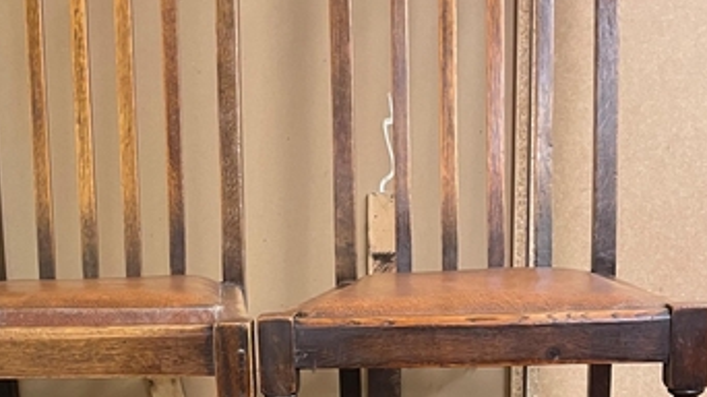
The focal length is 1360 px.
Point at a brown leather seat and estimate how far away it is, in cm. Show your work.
Location: (484, 296)
Edges: (302, 304), (662, 300)
Apparent size = sqrt((662 - 302)**2 + (304 - 300)**2) = 360 px
Real size ~ 41.2 cm
Distance from the camera = focal length * real size / apparent size = 1360 * 41.2 / 360 = 155.6 cm
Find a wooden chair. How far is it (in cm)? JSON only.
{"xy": [499, 288], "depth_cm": 160.0}
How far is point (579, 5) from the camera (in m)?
1.93
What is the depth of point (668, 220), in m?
1.96
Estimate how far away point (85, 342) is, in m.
1.57
